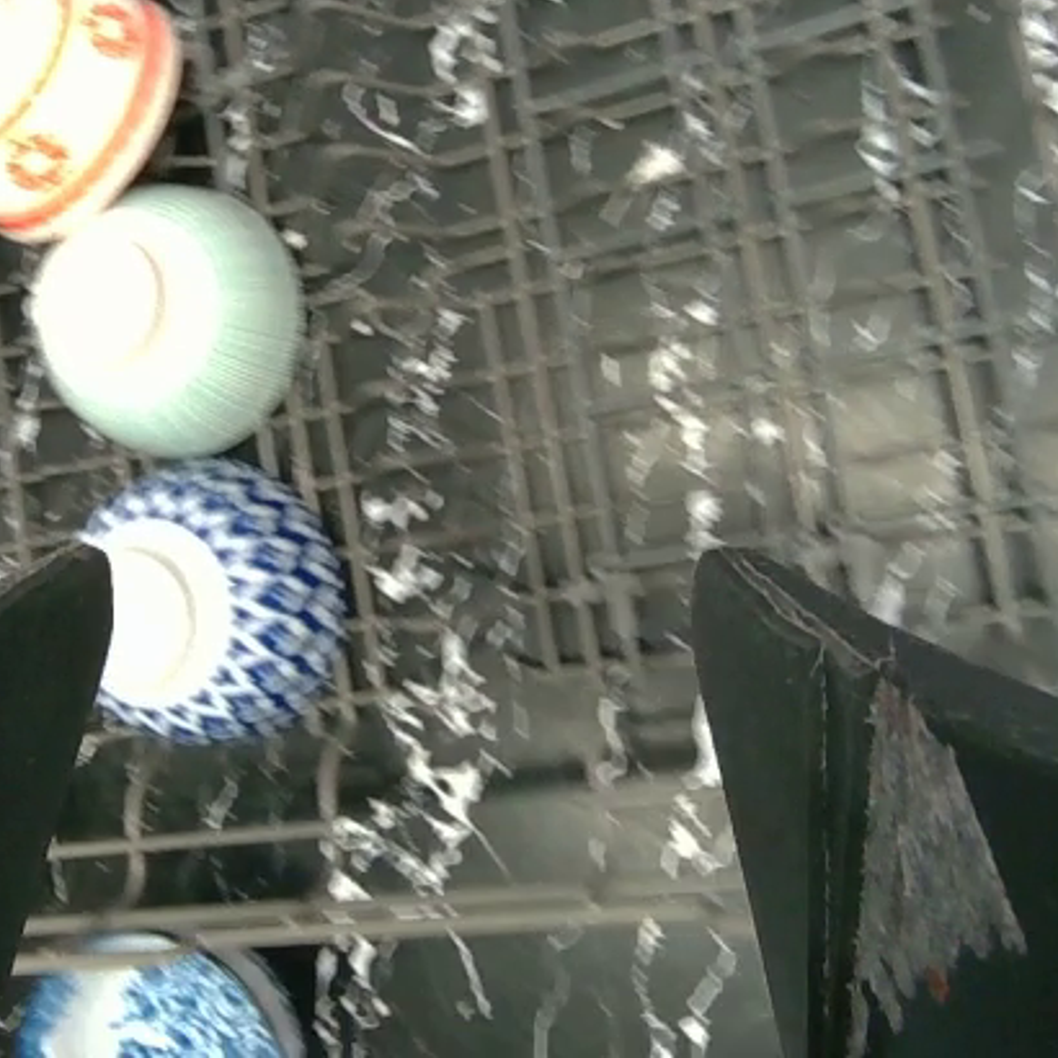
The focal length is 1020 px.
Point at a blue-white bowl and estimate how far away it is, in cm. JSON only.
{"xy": [228, 579], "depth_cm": 36.4}
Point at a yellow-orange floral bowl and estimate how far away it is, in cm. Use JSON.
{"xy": [45, 70], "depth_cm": 36.4}
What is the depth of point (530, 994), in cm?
38.7
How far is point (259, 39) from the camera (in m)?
0.429
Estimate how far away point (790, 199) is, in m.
0.364
